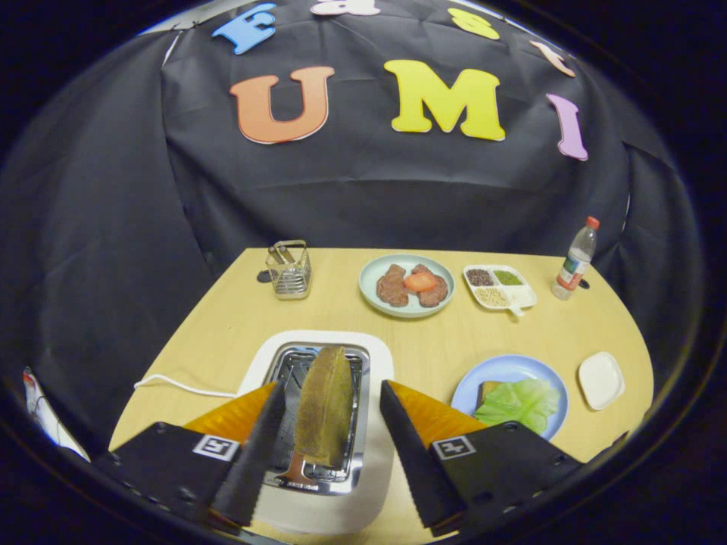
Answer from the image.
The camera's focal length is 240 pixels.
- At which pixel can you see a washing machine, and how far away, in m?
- I can't tell, because I don't see any washing machine.
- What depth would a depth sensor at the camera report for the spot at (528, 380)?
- 0.26 metres, roughly.
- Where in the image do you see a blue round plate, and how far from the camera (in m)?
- (508, 369), 0.30 metres
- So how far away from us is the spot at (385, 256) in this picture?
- Estimated at 0.59 metres.
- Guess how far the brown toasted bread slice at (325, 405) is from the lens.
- 0.10 metres, roughly.
